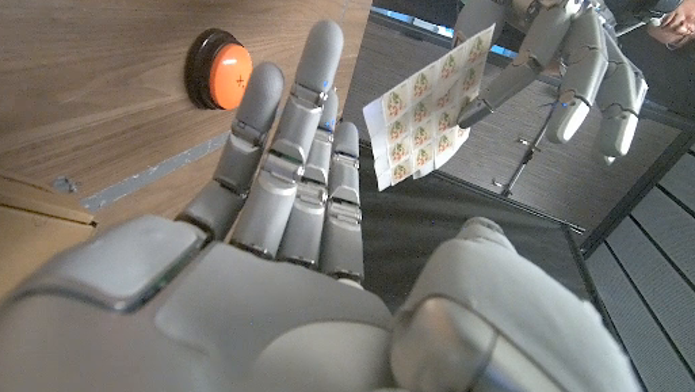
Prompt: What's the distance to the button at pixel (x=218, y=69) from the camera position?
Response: 32.7 centimetres.

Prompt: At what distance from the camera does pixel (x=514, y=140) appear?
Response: 236.1 centimetres.

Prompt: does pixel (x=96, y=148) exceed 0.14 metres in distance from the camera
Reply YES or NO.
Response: YES.

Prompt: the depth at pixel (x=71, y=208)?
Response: 19.2 centimetres.

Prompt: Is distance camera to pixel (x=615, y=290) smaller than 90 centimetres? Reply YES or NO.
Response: NO.

